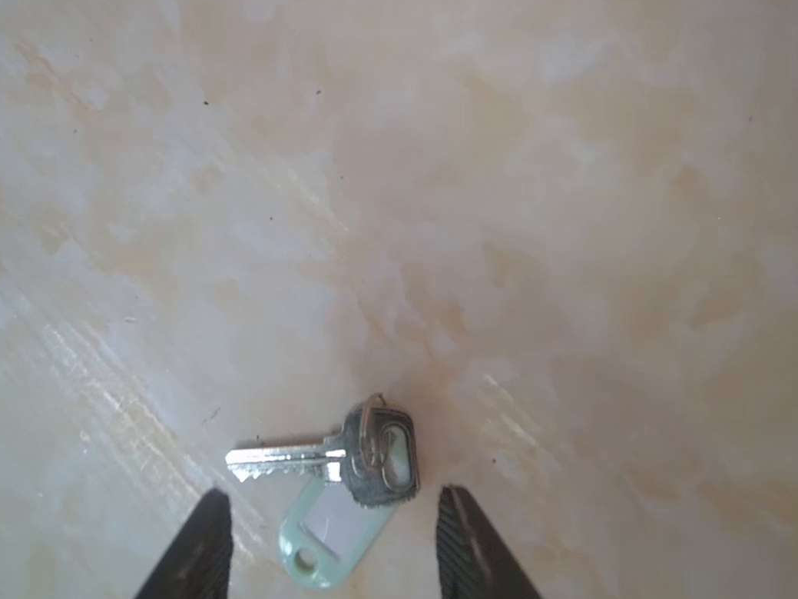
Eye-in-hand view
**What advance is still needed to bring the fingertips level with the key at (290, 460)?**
~4.1 cm

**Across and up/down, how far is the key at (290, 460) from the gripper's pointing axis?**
1.0 cm left, 3.4 cm down

